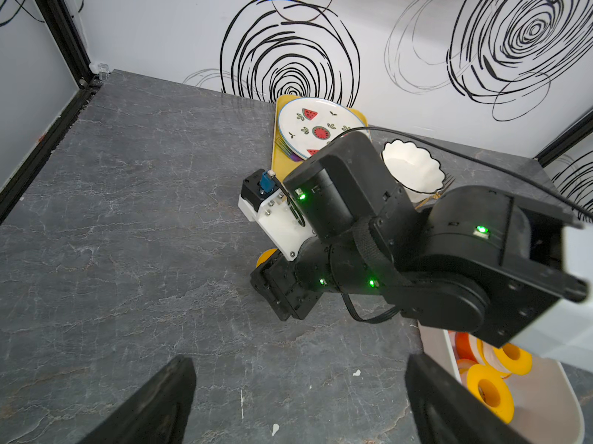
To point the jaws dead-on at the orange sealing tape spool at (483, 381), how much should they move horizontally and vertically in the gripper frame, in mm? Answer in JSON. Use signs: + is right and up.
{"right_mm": 228, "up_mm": -213}
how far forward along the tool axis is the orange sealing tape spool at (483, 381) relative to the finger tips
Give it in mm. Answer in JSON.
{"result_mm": 129}
